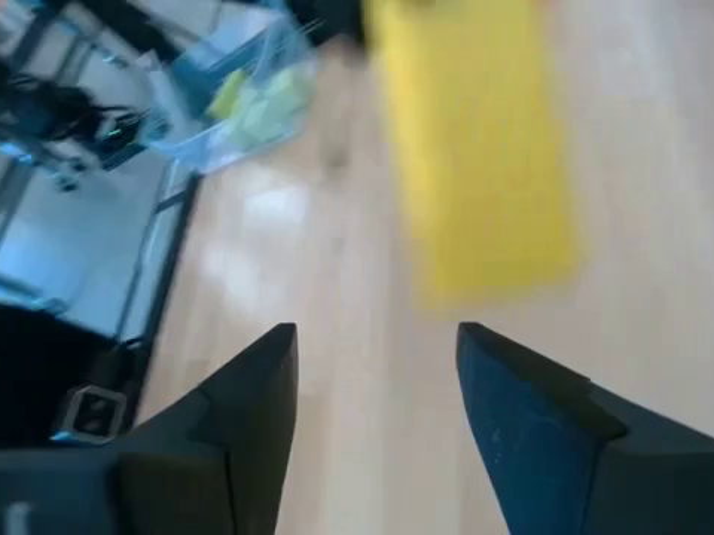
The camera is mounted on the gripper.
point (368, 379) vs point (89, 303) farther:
point (89, 303)
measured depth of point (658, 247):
25.9 cm
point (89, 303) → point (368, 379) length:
254.8 cm
